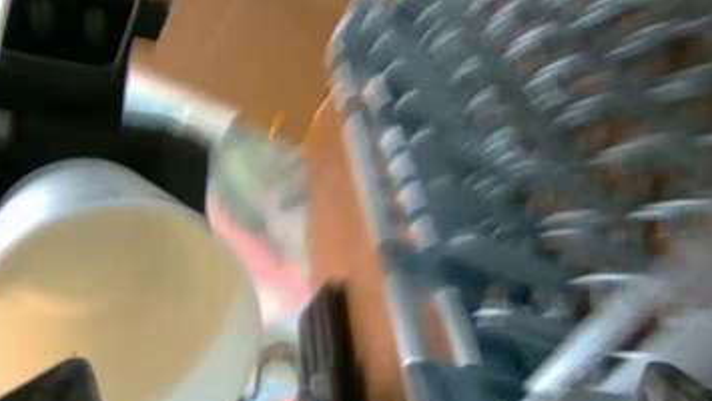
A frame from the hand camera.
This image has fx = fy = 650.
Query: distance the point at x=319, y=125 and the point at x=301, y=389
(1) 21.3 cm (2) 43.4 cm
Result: 2
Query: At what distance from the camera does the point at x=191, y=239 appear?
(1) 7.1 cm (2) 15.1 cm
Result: 2
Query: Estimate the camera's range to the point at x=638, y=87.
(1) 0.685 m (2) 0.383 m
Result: 2
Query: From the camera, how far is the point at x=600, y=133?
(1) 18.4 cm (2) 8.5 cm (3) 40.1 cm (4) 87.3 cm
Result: 3
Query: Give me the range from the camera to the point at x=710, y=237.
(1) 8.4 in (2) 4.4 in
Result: 1
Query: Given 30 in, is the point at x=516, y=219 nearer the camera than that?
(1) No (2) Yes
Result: 2
